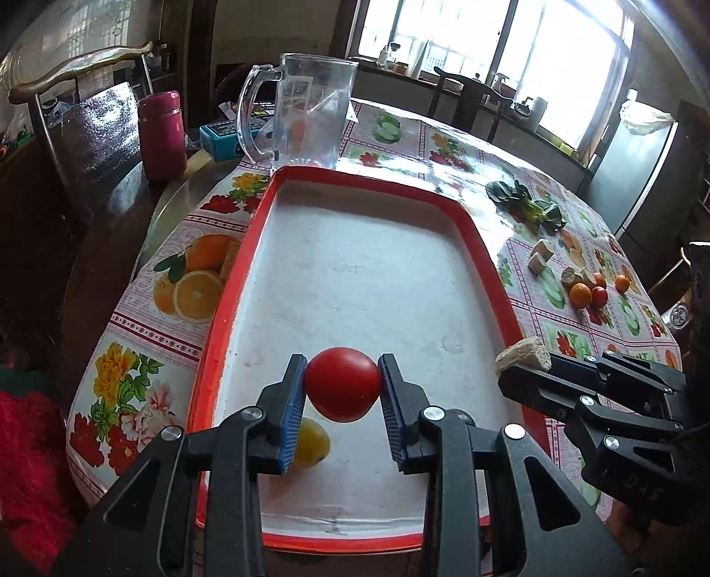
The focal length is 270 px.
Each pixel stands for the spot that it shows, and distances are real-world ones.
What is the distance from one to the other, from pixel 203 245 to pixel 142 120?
0.786ft

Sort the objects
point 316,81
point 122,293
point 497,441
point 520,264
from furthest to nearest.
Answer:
point 520,264 > point 316,81 > point 122,293 > point 497,441

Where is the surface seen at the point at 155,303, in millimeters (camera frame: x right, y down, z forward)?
(-135, 9, 167)

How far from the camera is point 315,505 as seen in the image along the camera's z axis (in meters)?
0.109

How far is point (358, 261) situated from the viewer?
227 millimetres

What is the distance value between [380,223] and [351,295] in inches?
4.02

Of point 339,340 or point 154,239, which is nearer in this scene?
point 339,340

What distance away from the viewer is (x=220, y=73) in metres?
1.194

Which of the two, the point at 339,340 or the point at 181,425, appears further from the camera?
the point at 339,340

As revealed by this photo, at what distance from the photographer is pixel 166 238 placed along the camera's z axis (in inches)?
8.34

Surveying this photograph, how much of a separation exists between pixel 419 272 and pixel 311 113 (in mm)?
190

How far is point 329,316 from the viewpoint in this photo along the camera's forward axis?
188mm

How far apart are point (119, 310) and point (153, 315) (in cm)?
3.5

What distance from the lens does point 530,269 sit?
0.933 feet

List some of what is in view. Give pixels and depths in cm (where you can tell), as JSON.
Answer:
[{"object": "yellow fruit", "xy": [313, 444], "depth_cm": 11.3}, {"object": "red-rimmed white tray", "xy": [484, 258], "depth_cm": 23.1}, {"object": "chair", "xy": [89, 133]}, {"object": "clear glass jug", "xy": [306, 116]}, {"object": "maroon flask", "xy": [162, 133], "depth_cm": 26.4}, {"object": "red tomato", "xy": [343, 384], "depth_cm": 10.1}]

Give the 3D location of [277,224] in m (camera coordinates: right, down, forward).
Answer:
(-0.057, -0.060, 0.235)

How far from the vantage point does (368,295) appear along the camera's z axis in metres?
0.206

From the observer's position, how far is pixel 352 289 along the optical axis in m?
0.206
